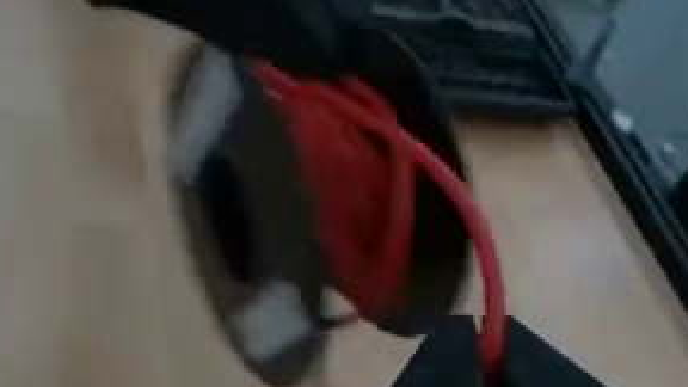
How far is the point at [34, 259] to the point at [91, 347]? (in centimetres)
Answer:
6.3 cm
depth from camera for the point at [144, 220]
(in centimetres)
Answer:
45.9 cm
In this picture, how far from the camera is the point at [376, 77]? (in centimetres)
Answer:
15.8 cm
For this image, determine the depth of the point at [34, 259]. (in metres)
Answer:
0.424 m
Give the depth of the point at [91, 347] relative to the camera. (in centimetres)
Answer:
39.8 cm
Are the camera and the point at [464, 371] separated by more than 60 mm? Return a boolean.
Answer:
true
